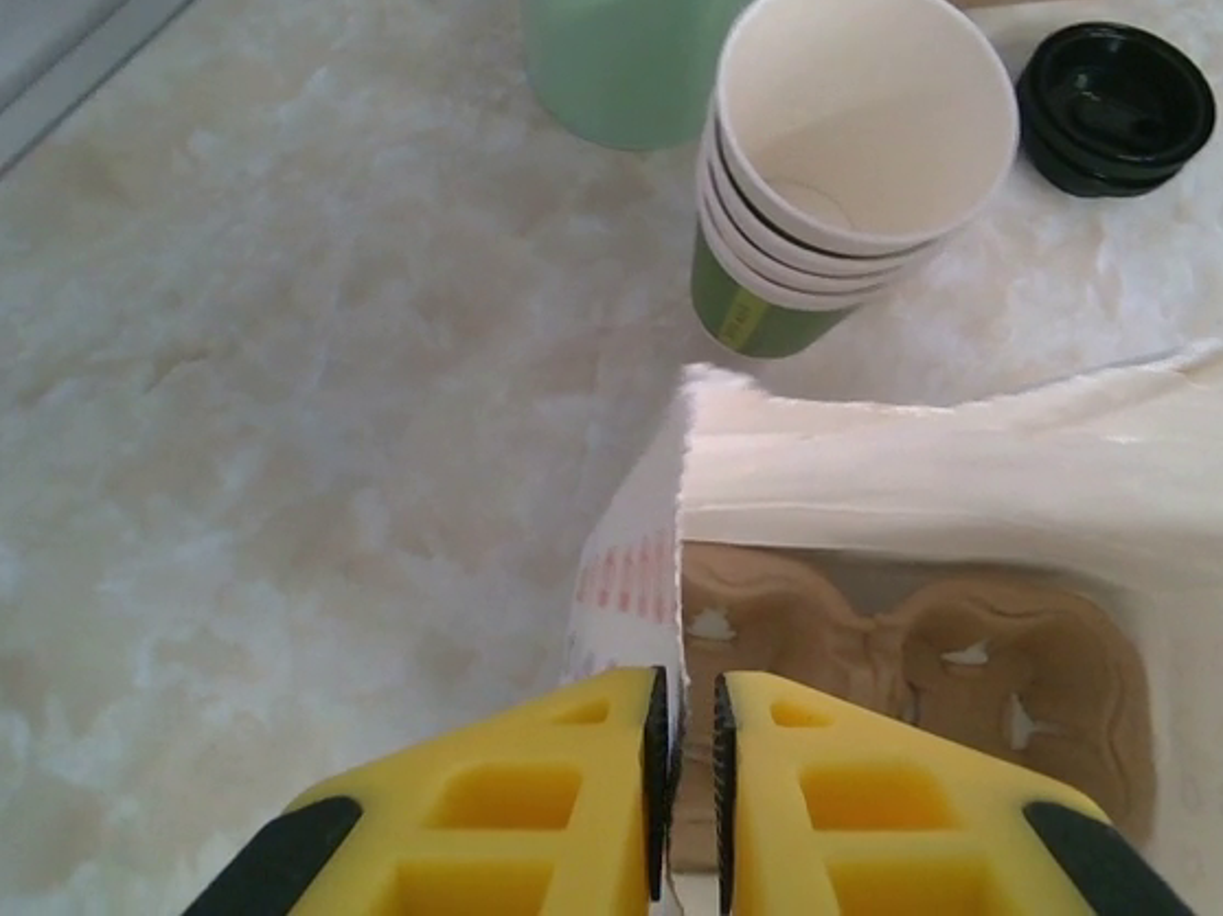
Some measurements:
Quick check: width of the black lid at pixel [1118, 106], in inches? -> It's about 3.4 in across.
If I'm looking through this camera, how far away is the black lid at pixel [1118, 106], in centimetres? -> 42.0 cm, roughly.
